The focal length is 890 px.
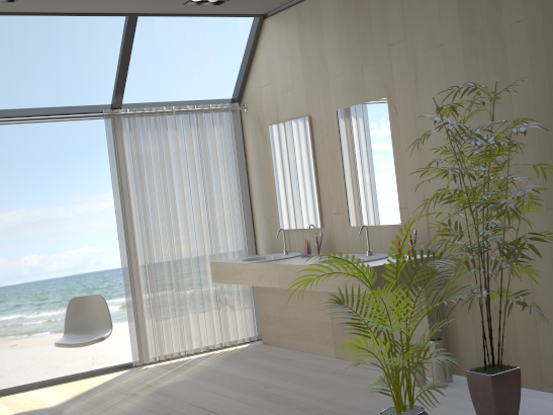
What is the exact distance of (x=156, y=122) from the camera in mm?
7512

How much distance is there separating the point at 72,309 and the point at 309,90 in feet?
8.07

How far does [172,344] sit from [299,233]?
140cm

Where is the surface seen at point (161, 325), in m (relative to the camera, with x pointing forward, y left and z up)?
(7.43, 0.93, -0.96)

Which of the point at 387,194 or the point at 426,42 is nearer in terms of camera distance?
the point at 426,42

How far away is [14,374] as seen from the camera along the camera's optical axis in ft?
55.6

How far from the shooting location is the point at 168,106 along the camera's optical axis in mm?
7670

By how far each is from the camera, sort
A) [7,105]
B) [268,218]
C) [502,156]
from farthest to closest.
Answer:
[7,105] → [268,218] → [502,156]

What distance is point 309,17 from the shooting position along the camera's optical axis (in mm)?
6778

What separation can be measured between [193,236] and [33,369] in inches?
415

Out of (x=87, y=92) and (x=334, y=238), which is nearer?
(x=334, y=238)

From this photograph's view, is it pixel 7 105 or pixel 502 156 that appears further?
pixel 7 105

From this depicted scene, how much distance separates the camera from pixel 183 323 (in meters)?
7.59

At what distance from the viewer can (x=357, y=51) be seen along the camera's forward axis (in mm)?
6266

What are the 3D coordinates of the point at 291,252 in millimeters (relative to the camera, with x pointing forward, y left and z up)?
(7435, -129, -372)

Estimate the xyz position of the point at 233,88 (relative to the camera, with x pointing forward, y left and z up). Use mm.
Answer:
(17933, 854, 2366)

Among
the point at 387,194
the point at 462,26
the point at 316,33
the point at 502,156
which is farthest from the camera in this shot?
the point at 316,33

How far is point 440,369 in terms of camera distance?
538cm

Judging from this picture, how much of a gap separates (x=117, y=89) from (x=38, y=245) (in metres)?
10.4

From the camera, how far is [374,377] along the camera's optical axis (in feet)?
19.5

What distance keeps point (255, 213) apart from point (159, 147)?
105 cm

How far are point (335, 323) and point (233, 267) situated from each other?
1.02 metres

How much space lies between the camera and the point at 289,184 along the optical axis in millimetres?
7290
